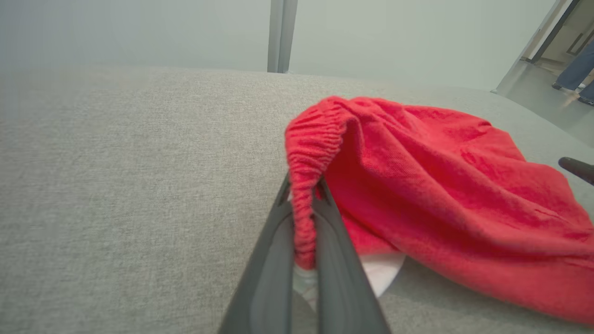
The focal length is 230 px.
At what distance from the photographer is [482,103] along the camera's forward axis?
16.94 inches

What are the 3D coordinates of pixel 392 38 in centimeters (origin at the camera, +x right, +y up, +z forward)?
(30.5, 38.9, 71.5)

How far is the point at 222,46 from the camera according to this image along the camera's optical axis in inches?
23.86

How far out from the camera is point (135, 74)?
293mm

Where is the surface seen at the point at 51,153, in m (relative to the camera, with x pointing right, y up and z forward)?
(-0.195, 0.005, 0.170)

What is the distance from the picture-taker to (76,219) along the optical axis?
13.7 centimetres

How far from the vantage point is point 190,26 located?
1.823ft

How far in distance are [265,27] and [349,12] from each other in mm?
244

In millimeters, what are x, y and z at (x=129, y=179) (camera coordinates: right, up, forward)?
(-123, -15, 164)

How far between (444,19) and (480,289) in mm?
873

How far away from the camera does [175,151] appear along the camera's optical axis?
0.191 m

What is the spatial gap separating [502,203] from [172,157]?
0.248m

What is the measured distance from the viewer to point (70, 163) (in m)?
0.166

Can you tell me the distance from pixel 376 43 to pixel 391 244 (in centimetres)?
74.7

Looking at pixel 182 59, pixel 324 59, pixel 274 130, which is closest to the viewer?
pixel 274 130

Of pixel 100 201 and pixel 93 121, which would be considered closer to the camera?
pixel 100 201

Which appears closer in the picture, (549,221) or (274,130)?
(549,221)

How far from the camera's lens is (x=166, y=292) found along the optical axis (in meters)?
0.120

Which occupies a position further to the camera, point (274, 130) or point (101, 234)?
point (274, 130)

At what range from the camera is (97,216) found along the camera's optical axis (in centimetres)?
14.1

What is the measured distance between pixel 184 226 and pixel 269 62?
0.619 metres

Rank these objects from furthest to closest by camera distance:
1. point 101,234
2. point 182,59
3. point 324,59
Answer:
point 324,59 > point 182,59 > point 101,234

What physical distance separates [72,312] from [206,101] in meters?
0.208
